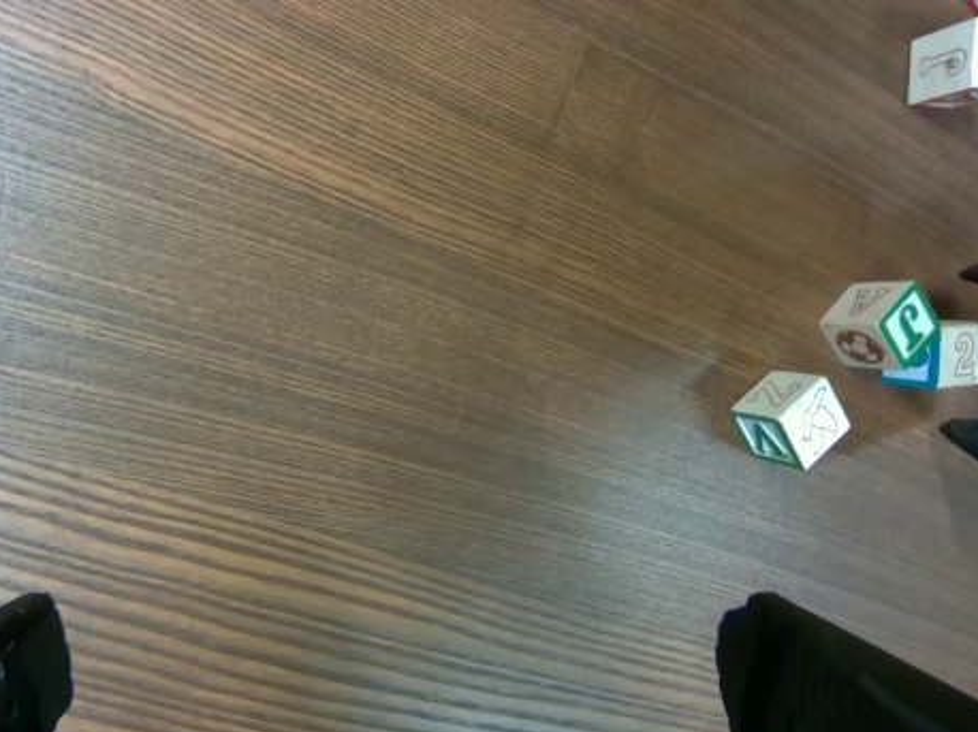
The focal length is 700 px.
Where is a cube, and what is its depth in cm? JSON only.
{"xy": [791, 417], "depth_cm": 28.9}
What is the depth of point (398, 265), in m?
0.264
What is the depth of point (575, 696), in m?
0.308
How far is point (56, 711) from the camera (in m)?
0.094
